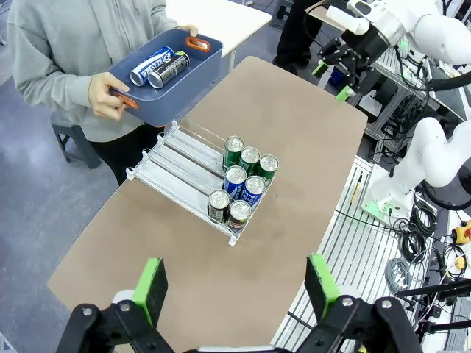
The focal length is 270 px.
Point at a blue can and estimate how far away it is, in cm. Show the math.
Location: (236, 176)
Endpoints: (225, 179), (244, 185)
Apparent size = sqrt((244 - 225)^2 + (185 - 179)^2) = 20 px
Actual size: about 4.9 cm
Depth = focal length * actual size / apparent size = 270 * 4.9 / 20 = 66.2 cm
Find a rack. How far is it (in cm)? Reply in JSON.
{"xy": [182, 167], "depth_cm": 79.5}
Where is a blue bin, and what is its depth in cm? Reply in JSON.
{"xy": [154, 106], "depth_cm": 53.7}
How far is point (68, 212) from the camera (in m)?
1.533
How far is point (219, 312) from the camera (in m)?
0.619
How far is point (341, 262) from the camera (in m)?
0.854
